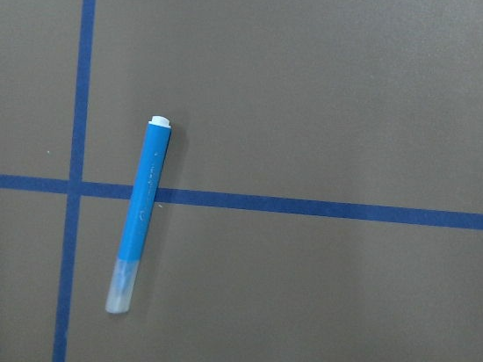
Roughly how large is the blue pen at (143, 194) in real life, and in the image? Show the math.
Real size ≈ 13.4 cm
Edge pixels: (115, 312), (162, 117)
Size in the image = √((162 − 115)² + (312 − 117)²) = 201 px
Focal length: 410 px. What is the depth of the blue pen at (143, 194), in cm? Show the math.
Depth = focal length × real size / size in the image = 410 × 13.4 / 201 = 27.3 cm
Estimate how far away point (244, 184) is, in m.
0.274
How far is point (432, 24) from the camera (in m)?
0.264
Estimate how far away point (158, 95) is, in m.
0.284
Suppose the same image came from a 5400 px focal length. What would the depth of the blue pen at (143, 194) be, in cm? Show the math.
Depth = focal length × real size / size in the image = 5400 × 13.4 / 201 = 360.0 cm
